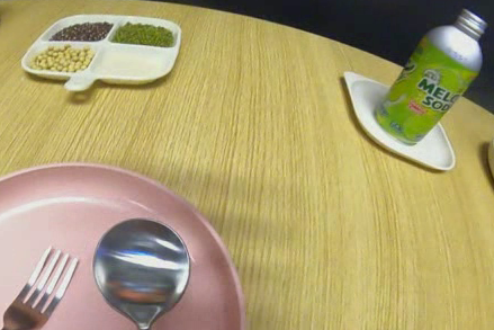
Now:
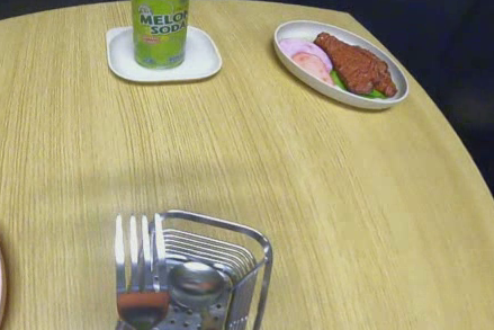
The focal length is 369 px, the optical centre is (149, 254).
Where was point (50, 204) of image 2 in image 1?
[285, 257]
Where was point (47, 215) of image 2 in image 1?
[286, 267]
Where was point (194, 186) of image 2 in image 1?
[429, 289]
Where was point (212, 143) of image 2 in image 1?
[445, 245]
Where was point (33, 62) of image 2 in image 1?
[265, 71]
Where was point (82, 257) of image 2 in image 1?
out of view
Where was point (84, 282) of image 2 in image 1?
out of view
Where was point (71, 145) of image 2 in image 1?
[316, 191]
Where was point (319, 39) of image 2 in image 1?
out of view
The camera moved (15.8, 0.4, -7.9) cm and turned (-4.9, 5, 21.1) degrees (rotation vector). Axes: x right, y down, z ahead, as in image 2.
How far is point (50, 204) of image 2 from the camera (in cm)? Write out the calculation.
Match in image 1: (285, 257)
Lens distortion: too large to triangulate
Depth by eye: about 33.4 cm
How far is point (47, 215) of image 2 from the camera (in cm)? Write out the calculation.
Match in image 1: (286, 267)
Lens distortion: too large to triangulate
Depth by eye: about 32.9 cm
